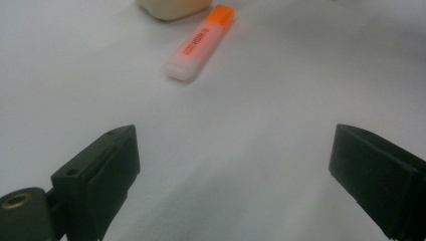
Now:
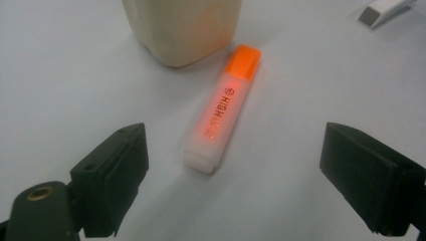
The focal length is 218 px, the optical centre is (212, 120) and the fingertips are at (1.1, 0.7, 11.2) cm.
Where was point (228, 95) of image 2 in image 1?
[203, 32]
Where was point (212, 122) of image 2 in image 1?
[189, 46]
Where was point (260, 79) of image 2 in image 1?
[233, 30]
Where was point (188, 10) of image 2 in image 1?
out of view
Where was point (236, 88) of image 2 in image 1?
[211, 29]
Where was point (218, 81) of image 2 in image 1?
[197, 26]
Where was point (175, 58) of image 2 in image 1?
[163, 10]
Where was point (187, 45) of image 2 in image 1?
out of view
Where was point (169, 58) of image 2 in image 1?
[159, 10]
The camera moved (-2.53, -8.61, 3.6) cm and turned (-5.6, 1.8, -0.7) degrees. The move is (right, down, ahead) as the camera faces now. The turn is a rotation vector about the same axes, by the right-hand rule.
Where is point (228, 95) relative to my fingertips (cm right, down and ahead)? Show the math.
Match in image 1: (203, 32)
Lens distortion: small
Corrected for the turn = (203, 32) rotated by (5.6, -1.8, 0.7) degrees = (197, 6)
Disparity in y = 6 - 95 = -89 px
Pixels from centre = 6 - 120 = -114 px
Depth = (focal length * move down - pixels from centre * move ahead) / disparity = (218 * (-8.61) - (-114) * 3.6) / (-89) = (-1876.98 - (-410.4)) / (-89) = -1466.58 / (-89) = 16.5 cm
Right of the camera = (x - centre x) * depth / focal length = (228 - 212) * 16.5 / 218 = 1.2 cm
Down from the camera = (y - centre y) * depth / focal length = (95 - 120) * 16.5 / 218 = -1.9 cm
Offset = (right, down, depth) - fingertips = (1.2, -1.9, 16.5) - (1.1, 0.7, 11.2) = (0.1, -2.6, 5.3) cm
Is that point where the fingertips would close? no
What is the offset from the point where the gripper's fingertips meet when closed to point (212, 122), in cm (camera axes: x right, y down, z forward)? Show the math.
Match in image 1: (189, 46)
Lens distortion: small
Corrected for the turn = (189, 46) rotated by (5.6, -1.8, 0.7) degrees = (182, 21)
Disparity in y = 21 - 122 = -101 px
Pixels from centre = 21 - 120 = -99 px
Depth = (focal length * move down - pixels from centre * move ahead) / disparity = (218 * (-8.61) - (-99) * 3.6) / (-101) = (-1876.98 - (-356.4)) / (-101) = -1520.58 / (-101) = 15.1 cm
Right of the camera = (x - centre x) * depth / focal length = (212 - 212) * 15.1 / 218 = 0.0 cm
Down from the camera = (y - centre y) * depth / focal length = (122 - 120) * 15.1 / 218 = 0.1 cm
Offset = (right, down, depth) - fingertips = (0.0, 0.1, 15.1) - (1.1, 0.7, 11.2) = (-1.1, -0.6, 3.9) cm
Is that point where the fingertips would close? no
